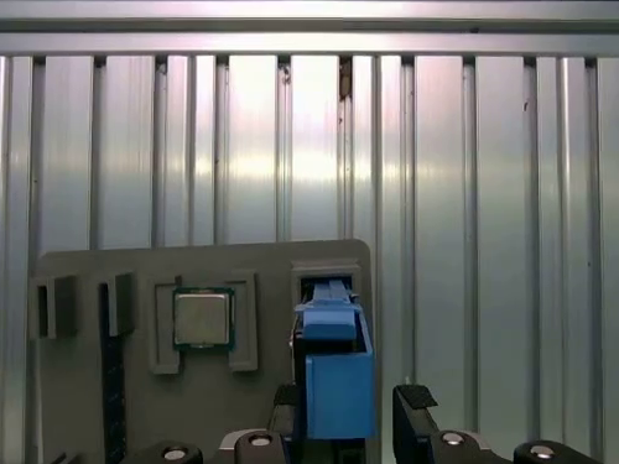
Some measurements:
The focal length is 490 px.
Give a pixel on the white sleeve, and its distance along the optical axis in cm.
There isn't a white sleeve in this view.

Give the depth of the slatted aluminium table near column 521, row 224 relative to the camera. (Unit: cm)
31.2 cm

